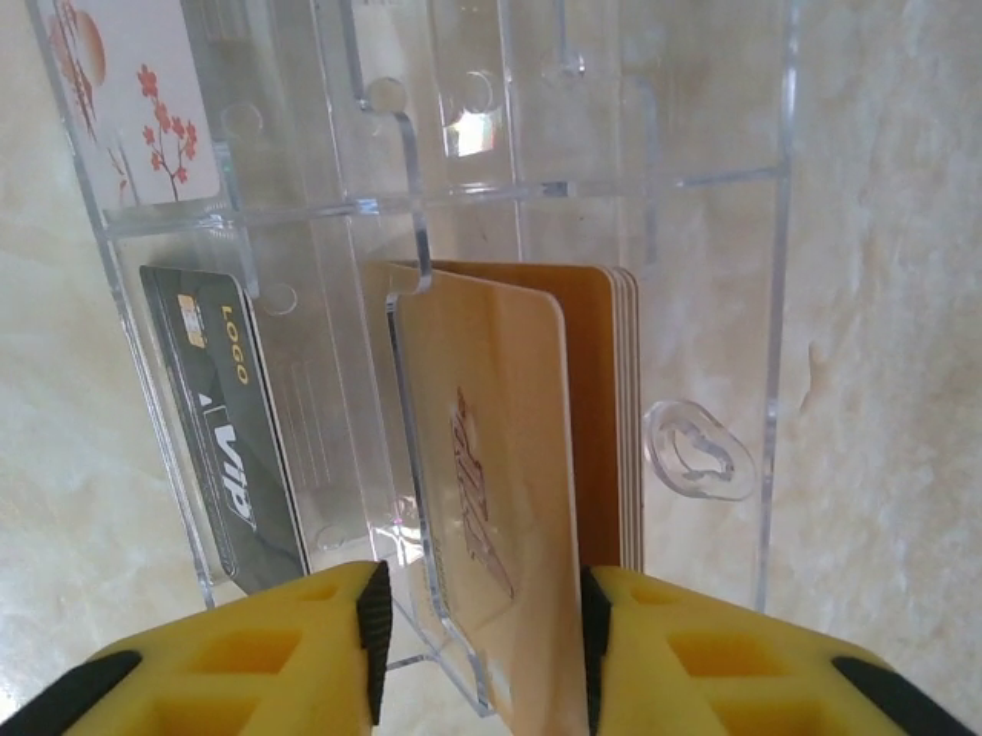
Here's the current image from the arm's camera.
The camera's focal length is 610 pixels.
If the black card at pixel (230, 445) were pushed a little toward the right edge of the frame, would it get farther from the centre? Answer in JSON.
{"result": "no"}
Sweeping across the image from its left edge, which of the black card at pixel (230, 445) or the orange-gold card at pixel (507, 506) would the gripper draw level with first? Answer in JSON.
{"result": "the black card"}
